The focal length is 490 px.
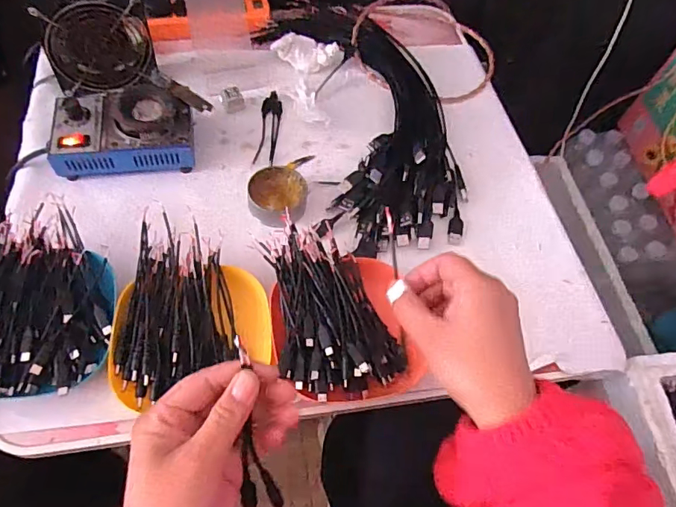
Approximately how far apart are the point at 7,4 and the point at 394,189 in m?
0.576

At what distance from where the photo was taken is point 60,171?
20.04 inches

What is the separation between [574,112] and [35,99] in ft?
2.976

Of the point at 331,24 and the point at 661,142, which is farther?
the point at 661,142

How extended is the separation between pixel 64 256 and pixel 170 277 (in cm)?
10.4

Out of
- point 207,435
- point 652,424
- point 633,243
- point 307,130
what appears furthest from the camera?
point 633,243

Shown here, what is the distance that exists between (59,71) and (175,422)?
1.591 ft

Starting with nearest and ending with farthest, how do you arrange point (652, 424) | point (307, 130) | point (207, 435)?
point (207, 435)
point (652, 424)
point (307, 130)

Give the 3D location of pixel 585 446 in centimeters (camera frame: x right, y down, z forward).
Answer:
(13.5, 10.7, 27.4)

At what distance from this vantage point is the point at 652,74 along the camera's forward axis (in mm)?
968

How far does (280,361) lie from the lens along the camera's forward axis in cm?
40.7

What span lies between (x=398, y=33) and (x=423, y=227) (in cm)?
35.4

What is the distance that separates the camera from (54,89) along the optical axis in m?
0.593

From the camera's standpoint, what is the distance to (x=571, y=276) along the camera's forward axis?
52.8cm

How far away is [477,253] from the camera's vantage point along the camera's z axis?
536mm

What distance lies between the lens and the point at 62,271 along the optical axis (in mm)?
436

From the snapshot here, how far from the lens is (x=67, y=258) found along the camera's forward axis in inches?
17.40

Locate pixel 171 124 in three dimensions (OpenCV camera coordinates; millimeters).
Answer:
(-183, -141, 529)

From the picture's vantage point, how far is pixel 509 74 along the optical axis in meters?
0.852

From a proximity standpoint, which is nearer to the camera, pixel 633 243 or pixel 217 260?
pixel 217 260

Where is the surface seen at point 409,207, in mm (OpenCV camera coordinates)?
(76, -49, 537)

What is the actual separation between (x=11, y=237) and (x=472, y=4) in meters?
0.725

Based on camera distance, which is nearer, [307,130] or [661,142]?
[307,130]
